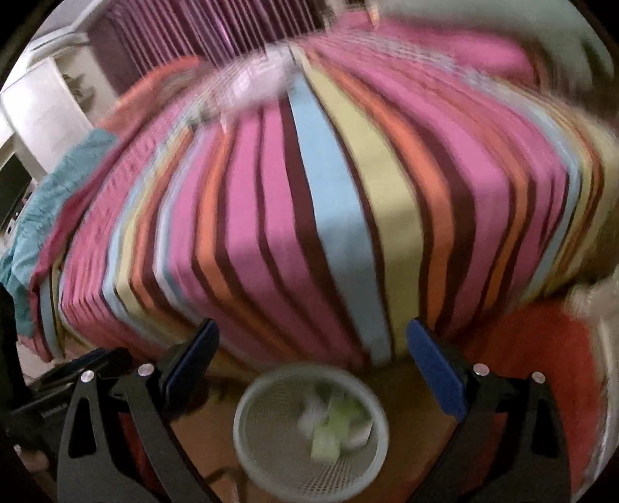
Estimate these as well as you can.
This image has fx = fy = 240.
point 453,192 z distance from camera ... 137 millimetres.
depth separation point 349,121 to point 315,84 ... 87 millimetres.
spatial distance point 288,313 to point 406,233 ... 121 millimetres.
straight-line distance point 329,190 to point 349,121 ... 85 millimetres.
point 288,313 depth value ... 206 millimetres.
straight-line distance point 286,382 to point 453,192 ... 390 millimetres.
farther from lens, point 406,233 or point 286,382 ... Point 286,382.
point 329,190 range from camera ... 162 millimetres.
